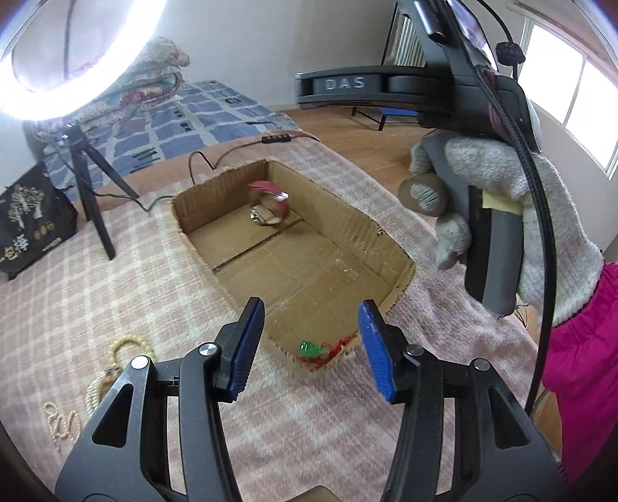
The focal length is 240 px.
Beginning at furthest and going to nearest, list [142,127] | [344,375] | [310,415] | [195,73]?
[195,73] → [142,127] → [344,375] → [310,415]

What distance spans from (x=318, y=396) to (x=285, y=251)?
17.5 centimetres

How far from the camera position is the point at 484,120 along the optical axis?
0.070 m

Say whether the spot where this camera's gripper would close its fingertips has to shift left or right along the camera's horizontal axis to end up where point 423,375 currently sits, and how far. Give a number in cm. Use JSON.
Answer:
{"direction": "right", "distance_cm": 3.5}

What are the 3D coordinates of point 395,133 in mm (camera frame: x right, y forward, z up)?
(668, 1636, 865)

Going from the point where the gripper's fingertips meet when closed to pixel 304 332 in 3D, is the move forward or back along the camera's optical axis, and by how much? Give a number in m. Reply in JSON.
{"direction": "forward", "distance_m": 0.097}

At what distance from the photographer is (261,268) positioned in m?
0.275

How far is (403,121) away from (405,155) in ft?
2.895

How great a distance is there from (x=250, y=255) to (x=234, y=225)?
0.190 ft

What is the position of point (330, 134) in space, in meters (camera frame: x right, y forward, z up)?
(0.133, 1.386, 0.689)

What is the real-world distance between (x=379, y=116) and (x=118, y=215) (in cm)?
210.4

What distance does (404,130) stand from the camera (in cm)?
172.8

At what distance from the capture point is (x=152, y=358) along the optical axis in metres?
0.183

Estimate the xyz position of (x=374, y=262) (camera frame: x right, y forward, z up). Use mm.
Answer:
(80, 286, -23)

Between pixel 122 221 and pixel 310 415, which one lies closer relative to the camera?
pixel 310 415

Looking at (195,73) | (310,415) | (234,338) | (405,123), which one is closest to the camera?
(234,338)

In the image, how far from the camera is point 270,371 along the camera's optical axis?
0.202 m

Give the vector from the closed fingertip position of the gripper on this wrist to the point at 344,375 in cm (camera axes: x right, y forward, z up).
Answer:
(3.5, 7.9, -9.6)

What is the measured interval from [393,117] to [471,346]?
2227mm

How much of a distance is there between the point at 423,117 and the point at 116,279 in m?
0.352

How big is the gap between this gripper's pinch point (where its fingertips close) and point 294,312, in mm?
118

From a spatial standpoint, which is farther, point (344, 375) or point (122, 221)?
point (122, 221)

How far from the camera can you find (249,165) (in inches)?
12.58

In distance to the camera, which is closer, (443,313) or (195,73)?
(443,313)

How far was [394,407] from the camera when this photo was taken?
188mm

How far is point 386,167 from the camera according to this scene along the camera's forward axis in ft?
3.933

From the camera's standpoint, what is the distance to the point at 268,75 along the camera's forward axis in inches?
52.52
